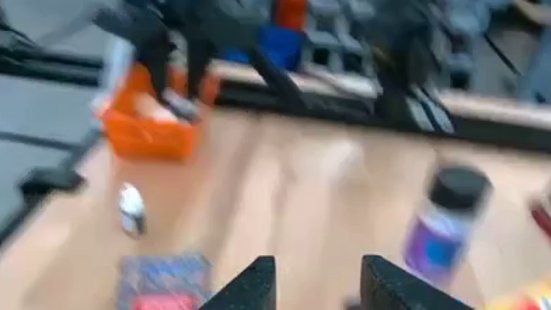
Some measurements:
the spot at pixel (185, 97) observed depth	557 mm
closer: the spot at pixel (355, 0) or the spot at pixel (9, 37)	the spot at pixel (9, 37)
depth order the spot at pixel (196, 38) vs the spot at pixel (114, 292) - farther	the spot at pixel (196, 38)
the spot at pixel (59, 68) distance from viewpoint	682 mm
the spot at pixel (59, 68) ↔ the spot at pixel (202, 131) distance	256 mm
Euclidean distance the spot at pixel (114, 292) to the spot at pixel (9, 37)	513 mm
